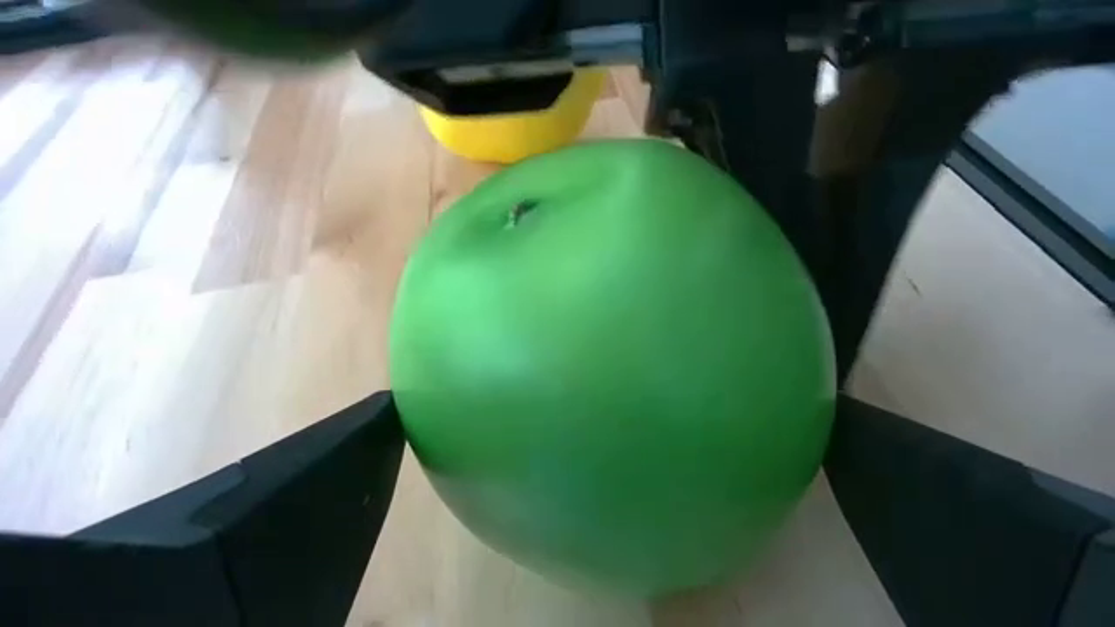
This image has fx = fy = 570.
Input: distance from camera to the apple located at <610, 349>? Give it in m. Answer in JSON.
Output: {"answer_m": 0.075}
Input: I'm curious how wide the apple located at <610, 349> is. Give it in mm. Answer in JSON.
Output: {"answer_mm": 70}
